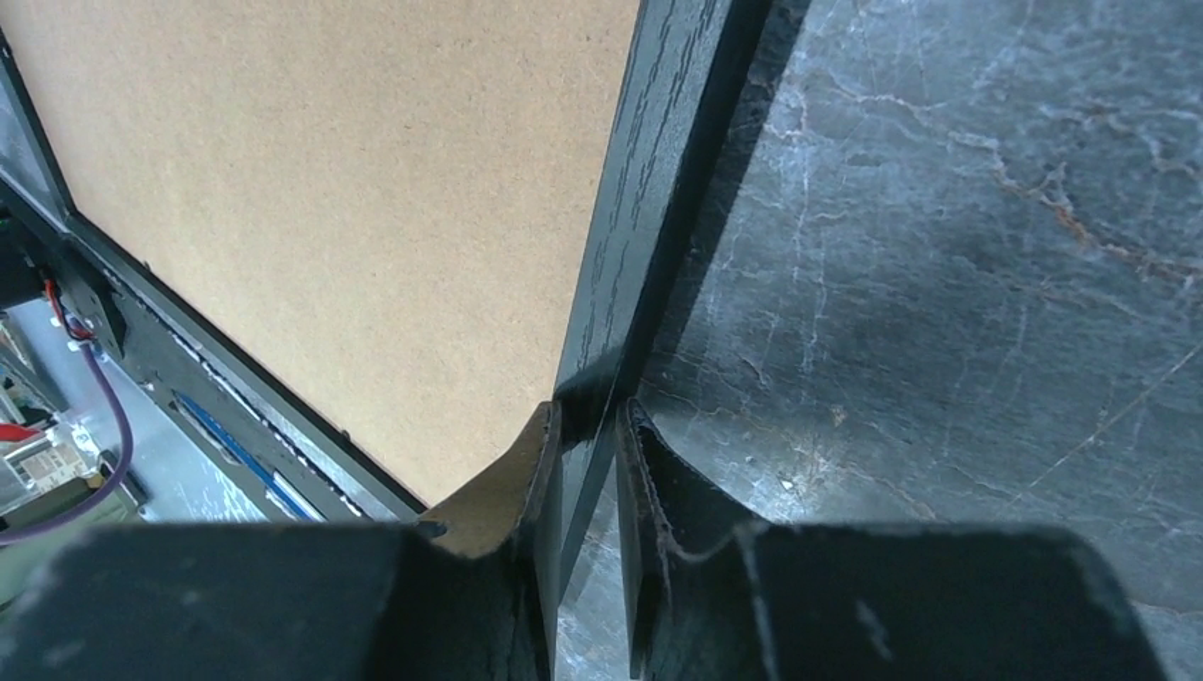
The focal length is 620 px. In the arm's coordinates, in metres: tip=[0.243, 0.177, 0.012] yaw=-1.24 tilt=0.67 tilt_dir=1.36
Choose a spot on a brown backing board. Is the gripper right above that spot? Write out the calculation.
Brown backing board: at (328, 152)
Spot straight below the gripper: (591, 411)
Error right in the picture ≈ -0.092 m
Error up in the picture ≈ 0.047 m
Picture right, in the arm's axes = (cos(yaw), sin(yaw)) = (cos(-1.24), sin(-1.24)) = (0.325, -0.946)
Picture up, in the arm's axes = (-sin(yaw), cos(yaw)) = (0.946, 0.325)
Move = error right × picture right + error up × picture up = -0.092 × (0.325, -0.946) + 0.047 × (0.946, 0.325) = (0.015, 0.102) m
Target = tip + move = (0.243, 0.177) + (0.015, 0.102) = (0.258, 0.279) m
Length of the move = √(0.015² + 0.102²) = 0.103 m
Lined up (within 0.02 m)? 0.103 ≥ 0.02, so no
